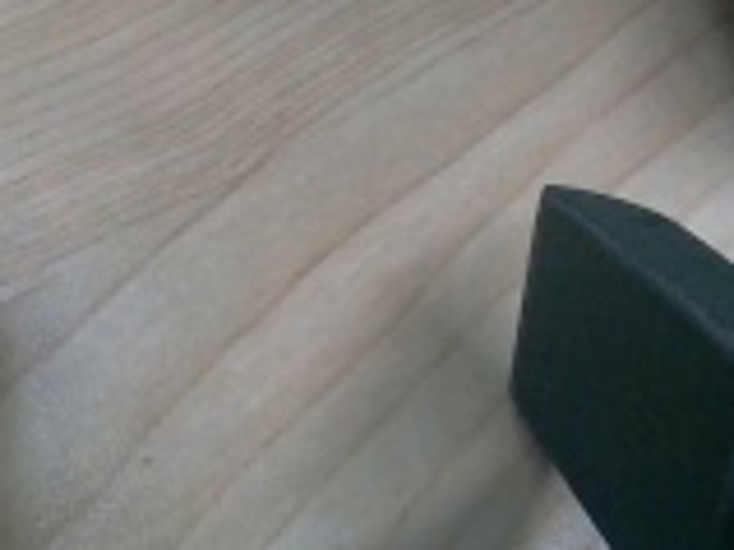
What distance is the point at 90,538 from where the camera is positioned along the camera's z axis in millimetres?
96

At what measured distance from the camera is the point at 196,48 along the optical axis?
4.88 inches

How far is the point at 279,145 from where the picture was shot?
0.394ft

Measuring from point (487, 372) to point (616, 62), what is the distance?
0.048 meters

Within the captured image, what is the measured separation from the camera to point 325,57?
0.127 meters

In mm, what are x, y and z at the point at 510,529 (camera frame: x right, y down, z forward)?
(13, 25, 105)

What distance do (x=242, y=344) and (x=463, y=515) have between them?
0.092 ft

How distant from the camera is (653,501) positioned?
82 mm

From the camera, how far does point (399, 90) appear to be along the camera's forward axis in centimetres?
12.7

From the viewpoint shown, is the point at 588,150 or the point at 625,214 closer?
the point at 625,214

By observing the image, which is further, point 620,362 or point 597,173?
point 597,173

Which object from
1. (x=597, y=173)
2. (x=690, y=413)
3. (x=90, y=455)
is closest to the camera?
(x=690, y=413)

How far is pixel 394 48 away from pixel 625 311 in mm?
57

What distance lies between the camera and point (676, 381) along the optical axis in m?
0.079

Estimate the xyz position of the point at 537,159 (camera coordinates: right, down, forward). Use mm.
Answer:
(20, -14, 126)

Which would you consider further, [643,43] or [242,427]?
[643,43]

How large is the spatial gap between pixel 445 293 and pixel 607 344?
0.031 meters

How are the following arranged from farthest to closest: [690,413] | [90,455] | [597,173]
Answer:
[597,173]
[90,455]
[690,413]

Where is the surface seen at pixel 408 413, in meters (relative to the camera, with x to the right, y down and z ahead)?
(0.004, 0.014, 0.109)

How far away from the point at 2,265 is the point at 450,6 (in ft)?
0.221

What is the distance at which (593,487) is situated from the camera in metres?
0.090

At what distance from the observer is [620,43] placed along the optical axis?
13.7 centimetres

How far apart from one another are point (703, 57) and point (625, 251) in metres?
0.062
